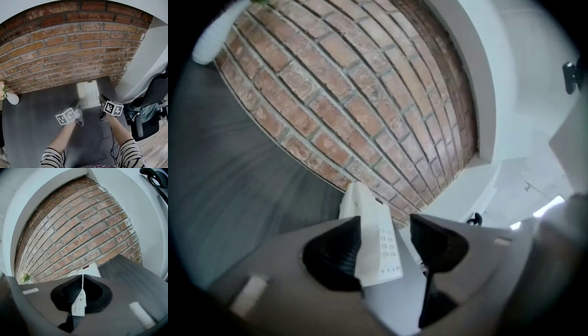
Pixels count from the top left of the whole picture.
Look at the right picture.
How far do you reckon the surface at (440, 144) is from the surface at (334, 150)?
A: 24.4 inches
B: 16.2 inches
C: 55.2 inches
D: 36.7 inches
B: 16.2 inches
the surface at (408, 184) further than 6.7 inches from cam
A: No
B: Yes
B: Yes
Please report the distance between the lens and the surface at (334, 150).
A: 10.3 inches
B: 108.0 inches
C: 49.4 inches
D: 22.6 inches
A: 10.3 inches
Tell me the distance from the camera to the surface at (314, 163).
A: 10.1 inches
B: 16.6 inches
A: 10.1 inches
